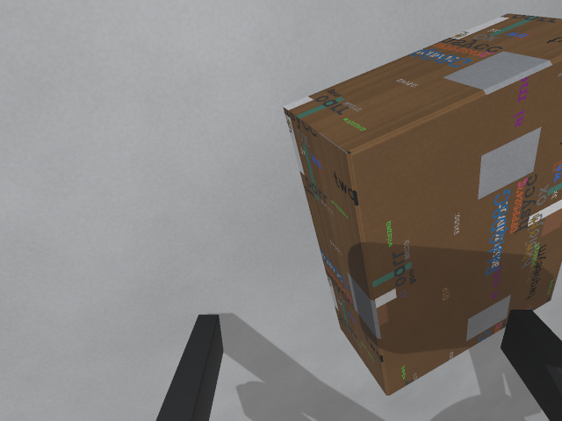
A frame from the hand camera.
### The box at pixel (438, 192) is how far from the surface at (475, 367)? A rough figure will do.
0.18 m.

### How much distance lies between the surface at (225, 230) and the surface at (148, 27), point to point? A rough figure will do.
0.05 m.

### Estimate how far from the lens the box at pixel (438, 192) is. A rough figure will do.
0.08 m.

### Looking at this photo, what's the depth of the surface at (475, 367)? A rough figure will do.
0.22 m.

